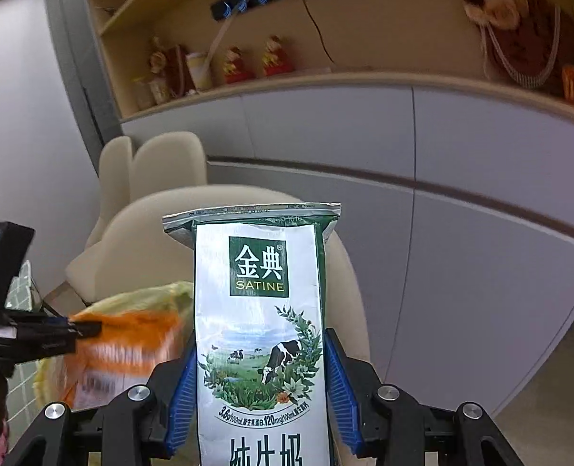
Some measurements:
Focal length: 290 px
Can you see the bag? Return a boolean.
true
